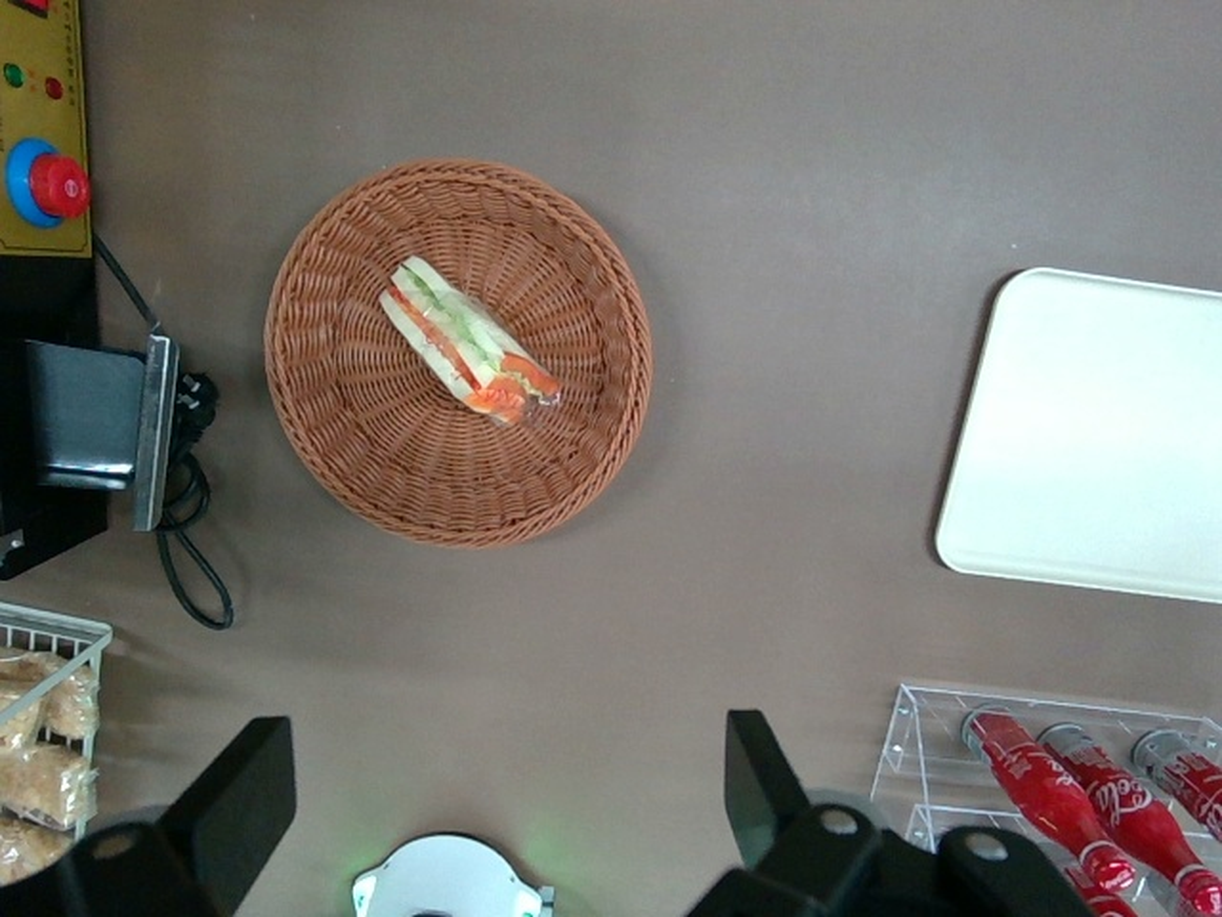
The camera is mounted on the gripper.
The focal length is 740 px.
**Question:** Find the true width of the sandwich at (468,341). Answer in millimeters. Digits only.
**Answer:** 53

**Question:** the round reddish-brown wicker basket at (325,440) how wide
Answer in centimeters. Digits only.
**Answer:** 28.9

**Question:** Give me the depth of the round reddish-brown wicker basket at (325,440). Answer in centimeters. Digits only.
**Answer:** 58.6

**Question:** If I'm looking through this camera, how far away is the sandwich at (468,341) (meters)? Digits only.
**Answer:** 0.498

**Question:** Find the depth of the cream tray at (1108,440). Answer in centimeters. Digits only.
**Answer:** 63.2

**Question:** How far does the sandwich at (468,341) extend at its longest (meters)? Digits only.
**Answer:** 0.144

